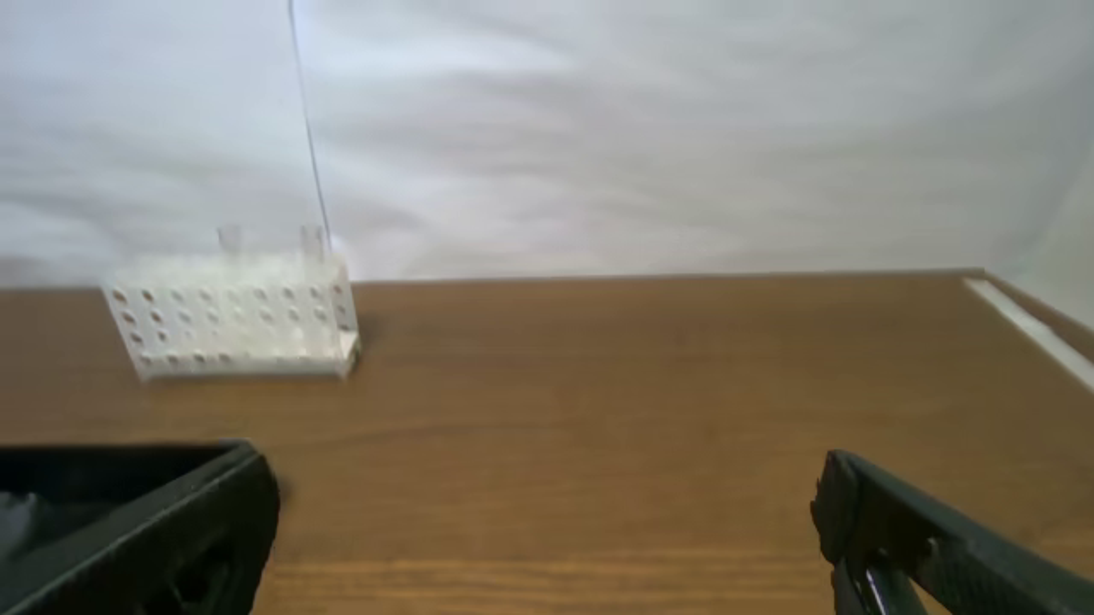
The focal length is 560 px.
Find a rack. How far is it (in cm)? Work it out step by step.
Location: (231, 320)
Edge pixels: (119, 327), (353, 300)
Apparent span = sqrt((353 - 119)^2 + (327 - 300)^2) = 236 px
Real span ≈ 18.9 cm
Distance = focal length * real span / apparent span = 560 * 18.9 / 236 = 44.8 cm
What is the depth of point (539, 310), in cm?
58.4
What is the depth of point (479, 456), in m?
0.389
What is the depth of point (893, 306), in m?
0.587
